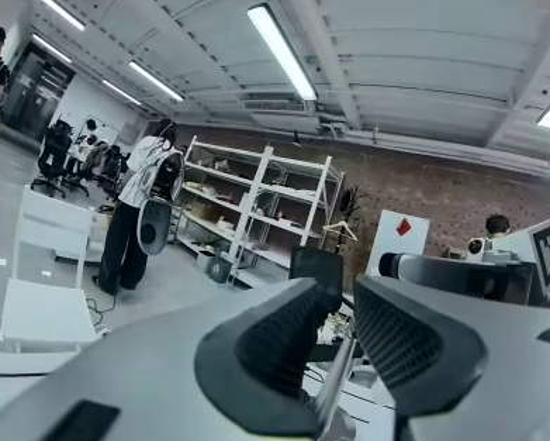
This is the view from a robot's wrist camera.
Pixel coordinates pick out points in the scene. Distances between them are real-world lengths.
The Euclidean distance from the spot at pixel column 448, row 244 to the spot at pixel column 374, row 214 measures 1.04 metres.
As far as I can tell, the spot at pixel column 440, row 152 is 2.13 metres from the camera.
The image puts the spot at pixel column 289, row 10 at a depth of 1.37 metres.
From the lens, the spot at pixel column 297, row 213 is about 3.26 metres away.
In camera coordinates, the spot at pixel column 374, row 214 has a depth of 2.67 metres.
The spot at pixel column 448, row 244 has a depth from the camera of 2.14 metres.
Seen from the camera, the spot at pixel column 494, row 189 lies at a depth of 1.82 metres.
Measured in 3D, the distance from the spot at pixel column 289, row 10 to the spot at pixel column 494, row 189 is 3.28 metres.
